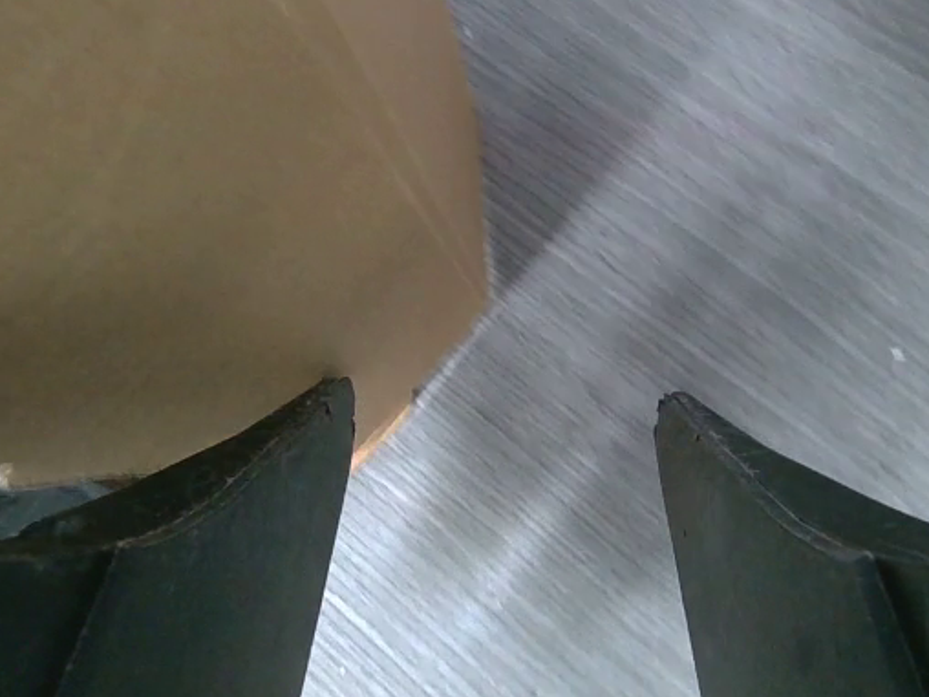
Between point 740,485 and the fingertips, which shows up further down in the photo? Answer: point 740,485
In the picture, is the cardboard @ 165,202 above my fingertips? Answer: yes
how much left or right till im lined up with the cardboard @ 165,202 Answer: left 3.8 cm
